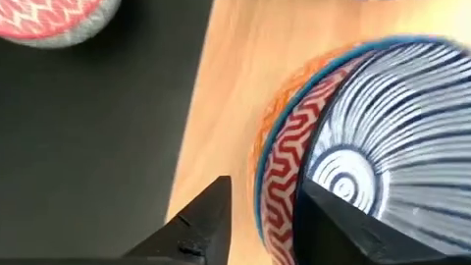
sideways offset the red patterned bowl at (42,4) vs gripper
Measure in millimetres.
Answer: Left: 143 mm
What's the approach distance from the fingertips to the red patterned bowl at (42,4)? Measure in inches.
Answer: Around 5.3 in
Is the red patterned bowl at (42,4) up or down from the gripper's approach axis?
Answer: Up
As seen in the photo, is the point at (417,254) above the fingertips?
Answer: No
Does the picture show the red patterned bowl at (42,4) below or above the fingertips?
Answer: Above
